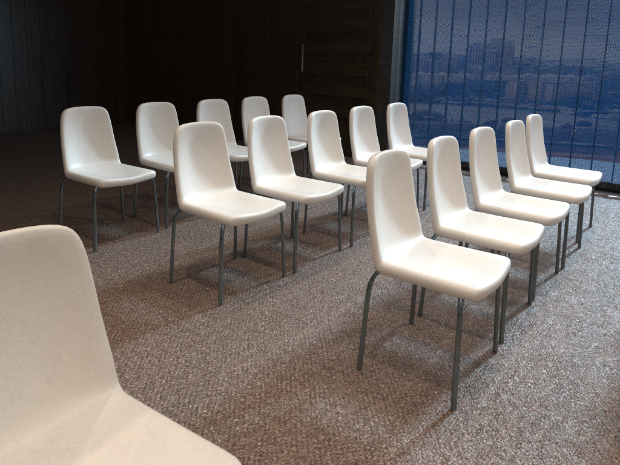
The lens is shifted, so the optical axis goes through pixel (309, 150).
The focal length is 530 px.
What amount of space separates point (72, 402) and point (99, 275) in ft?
6.53

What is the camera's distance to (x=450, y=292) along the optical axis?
198 cm

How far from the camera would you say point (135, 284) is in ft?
9.82

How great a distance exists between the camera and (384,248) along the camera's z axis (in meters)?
2.25

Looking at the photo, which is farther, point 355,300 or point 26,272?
point 355,300

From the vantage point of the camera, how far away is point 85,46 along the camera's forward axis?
29.8ft

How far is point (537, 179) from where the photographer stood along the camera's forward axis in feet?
12.7

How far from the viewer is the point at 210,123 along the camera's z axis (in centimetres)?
317

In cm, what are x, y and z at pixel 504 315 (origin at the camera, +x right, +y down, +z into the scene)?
(90, 76, 247)

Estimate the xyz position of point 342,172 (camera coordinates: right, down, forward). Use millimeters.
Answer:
(248, 163, 3985)

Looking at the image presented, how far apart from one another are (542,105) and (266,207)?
404 cm

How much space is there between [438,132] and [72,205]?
13.8 ft

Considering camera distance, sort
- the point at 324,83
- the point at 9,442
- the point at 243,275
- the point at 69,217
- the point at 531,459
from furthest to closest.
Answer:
the point at 324,83 > the point at 69,217 > the point at 243,275 > the point at 531,459 > the point at 9,442

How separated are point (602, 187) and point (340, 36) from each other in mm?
3567

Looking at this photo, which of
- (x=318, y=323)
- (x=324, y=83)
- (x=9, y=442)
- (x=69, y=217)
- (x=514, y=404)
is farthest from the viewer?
(x=324, y=83)

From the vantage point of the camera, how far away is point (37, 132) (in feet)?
27.5

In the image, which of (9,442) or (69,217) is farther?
(69,217)

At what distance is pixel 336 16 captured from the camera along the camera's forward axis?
7.01 metres

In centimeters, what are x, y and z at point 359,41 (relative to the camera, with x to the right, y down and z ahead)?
(63, -140, 682)

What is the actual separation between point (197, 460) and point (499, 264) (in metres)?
1.52

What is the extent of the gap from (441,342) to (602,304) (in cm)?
111

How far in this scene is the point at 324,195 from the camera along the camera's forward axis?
3.28 m

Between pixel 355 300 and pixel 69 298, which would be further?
pixel 355 300
